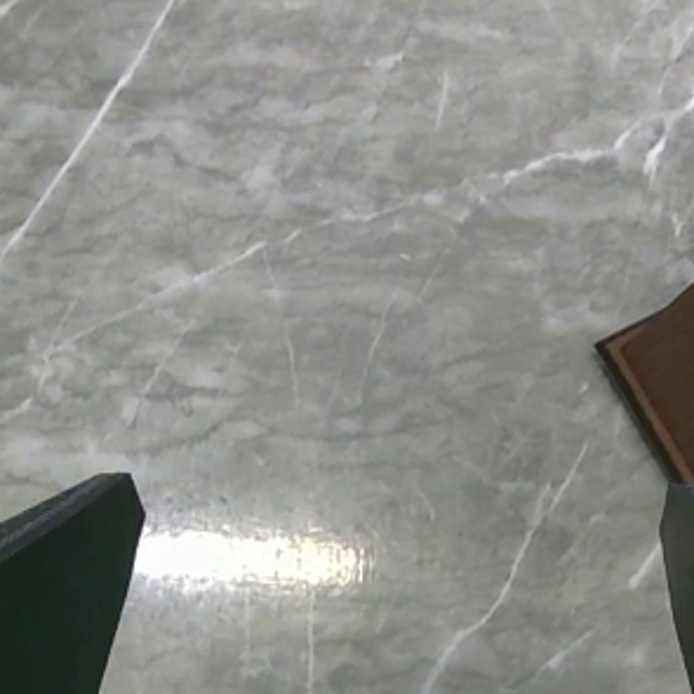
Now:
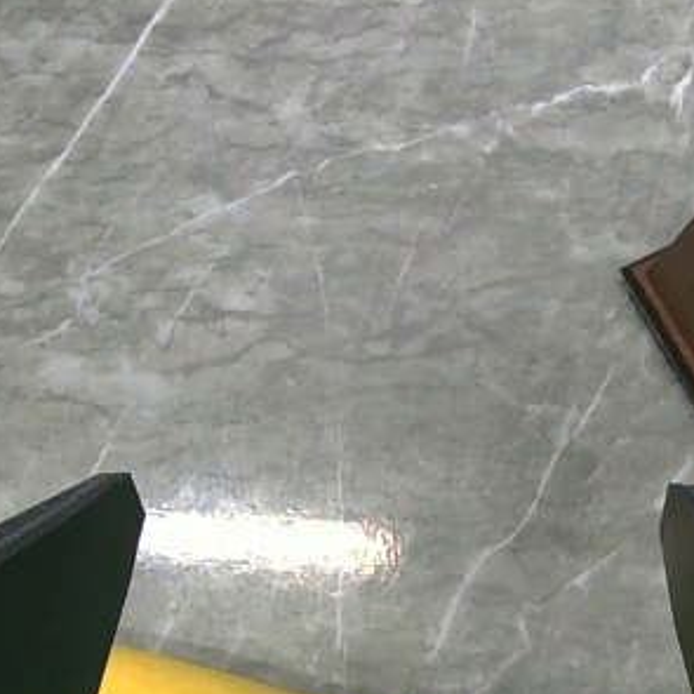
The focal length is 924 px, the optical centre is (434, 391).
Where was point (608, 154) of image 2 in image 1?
[581, 223]
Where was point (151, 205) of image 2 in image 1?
[116, 278]
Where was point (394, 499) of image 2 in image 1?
[366, 582]
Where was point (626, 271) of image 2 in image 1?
[601, 346]
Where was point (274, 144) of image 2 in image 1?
[242, 214]
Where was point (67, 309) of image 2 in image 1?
[28, 387]
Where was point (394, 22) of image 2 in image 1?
[364, 87]
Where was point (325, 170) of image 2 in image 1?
[295, 241]
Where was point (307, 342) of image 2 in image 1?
[276, 420]
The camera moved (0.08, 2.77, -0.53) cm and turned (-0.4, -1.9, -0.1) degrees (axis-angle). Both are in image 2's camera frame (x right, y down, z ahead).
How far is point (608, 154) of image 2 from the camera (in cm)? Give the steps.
In image 1: (581, 223)
Lens distortion: small
Without the rotation = (581, 223) rotated by (0.4, 1.9, 0.1) degrees = (613, 216)
Shift in y = 216 - 154 = 62 px
Pixels from centre = 216 - 391 = -175 px
Depth = (focal length * move down - pixels from centre * move ahead) / shift = (924 * 2.77 - (-175) * (-0.53)) / 62 = (2559.48 - 92.75) / 62 = 2466.73 / 62 = 39.8 cm
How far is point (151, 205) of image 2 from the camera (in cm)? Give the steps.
In image 1: (116, 278)
Lens distortion: small
Without the rotation = (116, 278) rotated by (0.4, 1.9, 0.1) degrees = (150, 272)
Shift in y = 272 - 205 = 67 px
Pixels from centre = 272 - 391 = -119 px
Depth = (focal length * move down - pixels from centre * move ahead) / shift = (924 * 2.77 - (-119) * (-0.53)) / 67 = (2559.48 - 63.07) / 67 = 2496.41 / 67 = 37.3 cm
